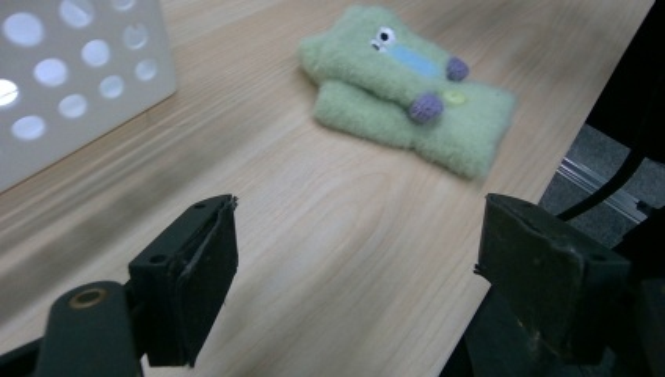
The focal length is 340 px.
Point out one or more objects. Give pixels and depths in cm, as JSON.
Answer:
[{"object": "white perforated basket", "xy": [69, 80], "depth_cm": 11.4}]

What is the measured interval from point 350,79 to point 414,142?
0.043 m

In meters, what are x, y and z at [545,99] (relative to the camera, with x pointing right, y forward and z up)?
(0.131, 0.209, 0.055)

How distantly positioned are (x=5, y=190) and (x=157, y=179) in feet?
0.164

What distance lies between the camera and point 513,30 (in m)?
0.246

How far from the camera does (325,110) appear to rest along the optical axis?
0.162m

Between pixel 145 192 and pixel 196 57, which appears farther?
pixel 196 57

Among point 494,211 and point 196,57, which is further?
point 196,57

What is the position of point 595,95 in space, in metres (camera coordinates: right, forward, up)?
(0.172, 0.221, 0.061)

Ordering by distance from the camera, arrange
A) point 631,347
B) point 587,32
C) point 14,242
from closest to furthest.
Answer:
1. point 631,347
2. point 14,242
3. point 587,32

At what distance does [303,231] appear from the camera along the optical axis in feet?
0.446

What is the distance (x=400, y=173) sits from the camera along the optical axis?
160 millimetres

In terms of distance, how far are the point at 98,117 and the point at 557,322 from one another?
16.1cm

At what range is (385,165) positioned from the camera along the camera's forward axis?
161 mm

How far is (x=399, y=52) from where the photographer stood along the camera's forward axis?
0.178 meters

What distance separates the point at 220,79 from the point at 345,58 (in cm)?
6.4

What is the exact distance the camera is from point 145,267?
0.198 feet

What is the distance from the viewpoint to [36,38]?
9.9 cm
